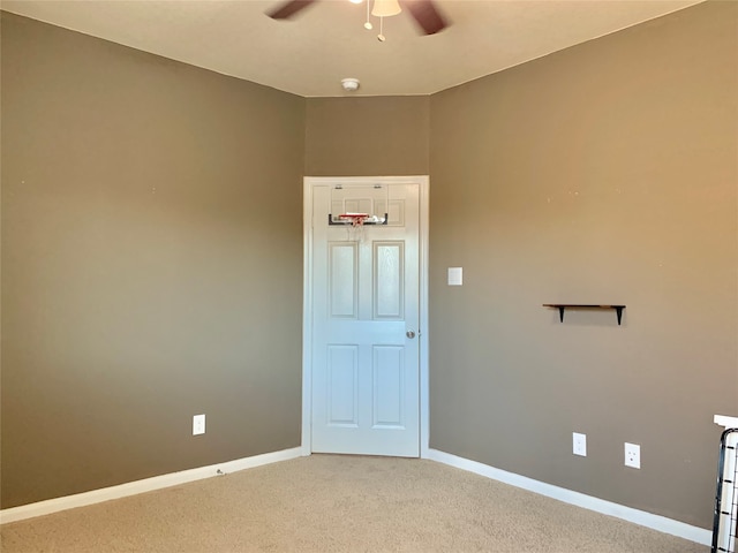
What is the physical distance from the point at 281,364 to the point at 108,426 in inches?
45.3

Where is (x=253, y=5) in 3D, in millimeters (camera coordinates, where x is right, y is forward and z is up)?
(-575, 2516, 1347)

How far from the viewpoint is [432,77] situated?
3.40m

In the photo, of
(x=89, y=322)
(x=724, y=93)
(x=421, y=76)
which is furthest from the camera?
(x=421, y=76)

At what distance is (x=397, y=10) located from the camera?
2133 mm

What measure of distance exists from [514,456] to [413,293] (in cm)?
128

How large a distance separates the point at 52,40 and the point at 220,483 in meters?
2.72

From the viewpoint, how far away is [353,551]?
2314mm

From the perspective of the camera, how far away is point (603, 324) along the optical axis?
278 centimetres

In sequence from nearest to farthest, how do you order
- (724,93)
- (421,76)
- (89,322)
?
1. (724,93)
2. (89,322)
3. (421,76)

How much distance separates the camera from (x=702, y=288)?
2439 mm

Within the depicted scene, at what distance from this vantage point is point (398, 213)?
12.2 ft

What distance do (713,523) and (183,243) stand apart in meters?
3.16

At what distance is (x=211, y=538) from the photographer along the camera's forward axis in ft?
8.00

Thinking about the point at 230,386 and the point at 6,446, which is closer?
the point at 6,446

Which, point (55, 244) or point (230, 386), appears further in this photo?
point (230, 386)

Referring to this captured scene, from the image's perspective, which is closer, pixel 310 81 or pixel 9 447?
pixel 9 447

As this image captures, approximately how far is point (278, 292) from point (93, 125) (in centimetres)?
153

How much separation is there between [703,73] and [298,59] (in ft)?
7.23

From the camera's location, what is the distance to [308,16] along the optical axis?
2623 mm

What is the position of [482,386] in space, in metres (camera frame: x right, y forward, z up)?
(0.75, 3.35, -0.73)

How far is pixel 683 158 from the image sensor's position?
2.51 metres

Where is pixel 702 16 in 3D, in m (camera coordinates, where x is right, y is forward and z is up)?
(1.62, 2.46, 1.26)
